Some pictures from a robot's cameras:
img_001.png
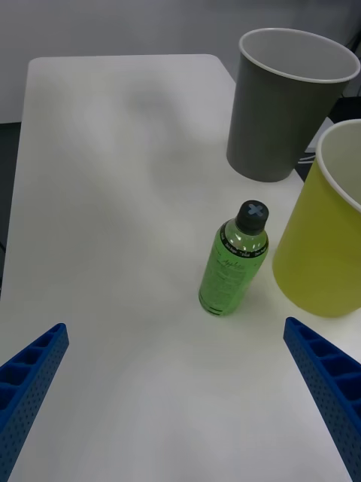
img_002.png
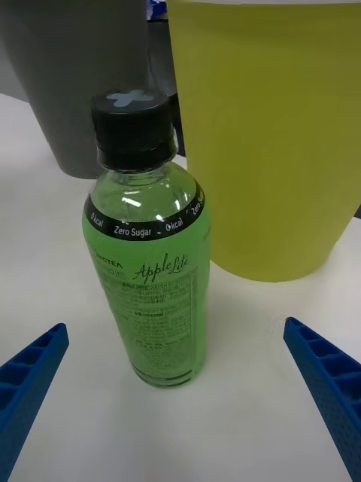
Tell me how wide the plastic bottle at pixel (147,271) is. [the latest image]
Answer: 57 mm.
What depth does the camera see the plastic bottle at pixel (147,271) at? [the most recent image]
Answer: 130 mm.
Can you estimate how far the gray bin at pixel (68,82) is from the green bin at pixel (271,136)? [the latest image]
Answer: 282 mm.
